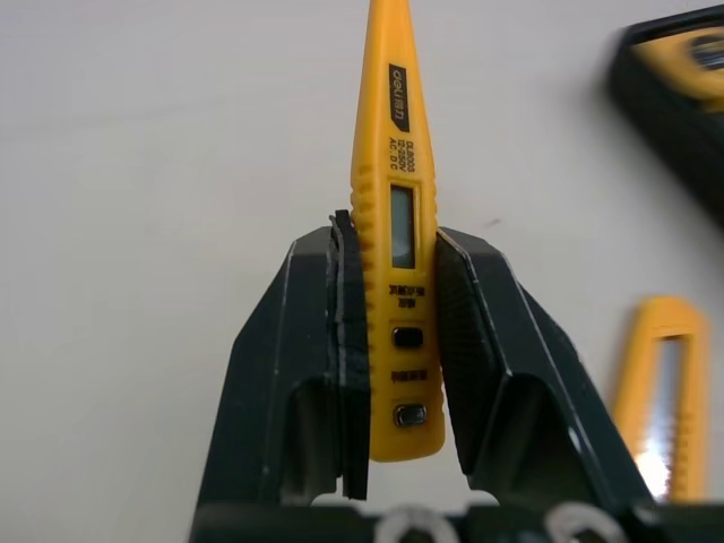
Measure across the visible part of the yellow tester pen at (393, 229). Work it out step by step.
Physical size ≈ 1.5 cm
Opposite edges: (357, 231), (436, 228)
Apparent size = √((436 - 357)² + (231 - 228)²) = 79 px
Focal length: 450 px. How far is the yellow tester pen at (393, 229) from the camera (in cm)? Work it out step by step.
Depth = focal length · physical size / apparent size = 450 · 1.5 / 79 = 8.5 cm
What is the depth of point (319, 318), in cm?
6.3
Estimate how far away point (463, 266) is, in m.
0.071
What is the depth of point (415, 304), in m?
0.081
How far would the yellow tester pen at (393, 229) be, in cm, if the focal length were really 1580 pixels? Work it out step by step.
Depth = focal length · physical size / apparent size = 1580 · 1.5 / 79 = 30.0 cm
